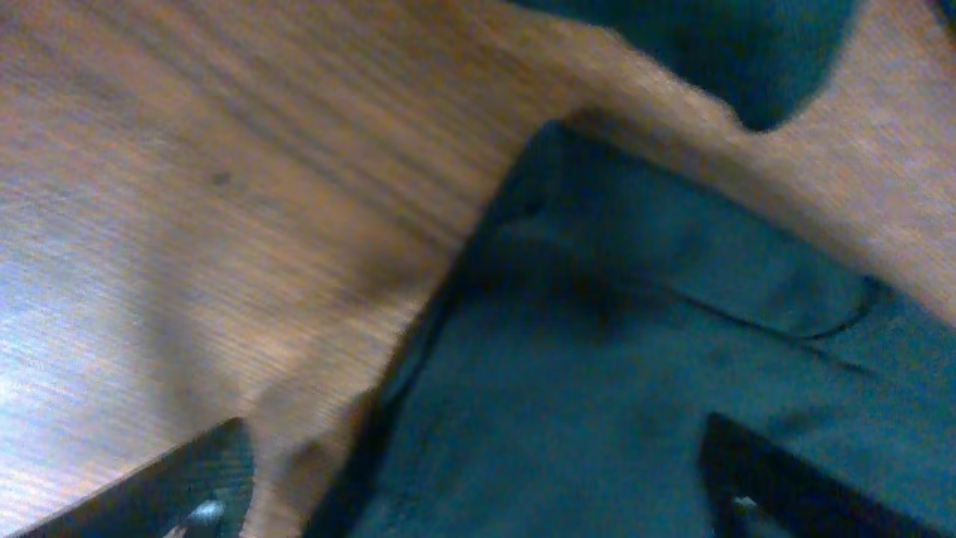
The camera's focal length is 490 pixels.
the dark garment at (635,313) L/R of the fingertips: right
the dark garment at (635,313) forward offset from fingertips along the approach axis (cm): 2.9
